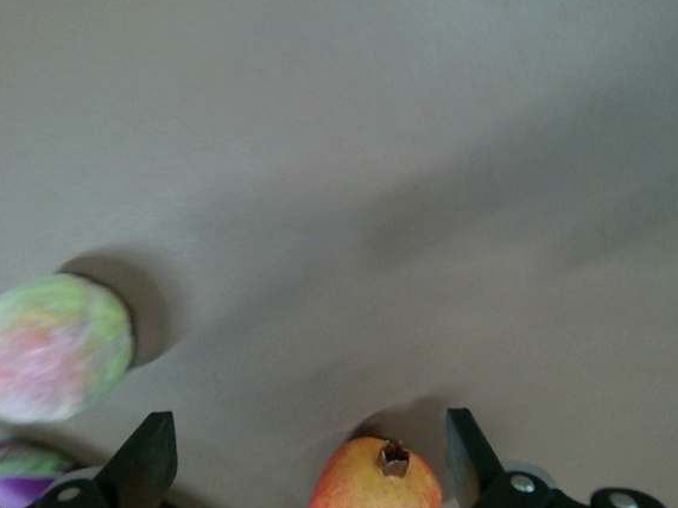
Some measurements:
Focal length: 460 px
I want to know how far the surface at 316,29 is from the camera. [inches] Answer: 9 in.
how far is the surface at 669,0 from the surface at 368,234 in real life
[inches] Answer: 7 in.
Need depth of the surface at 635,129 from the camera. [inches] Answer: 9 in.
So how far away from us is the surface at 581,141 in this picture (inches)? Answer: 9 in.
i need the depth for the surface at 232,271
[inches] Answer: 10 in.
Estimate the distance between the camera and the surface at 669,0. [inches] Answer: 8 in.
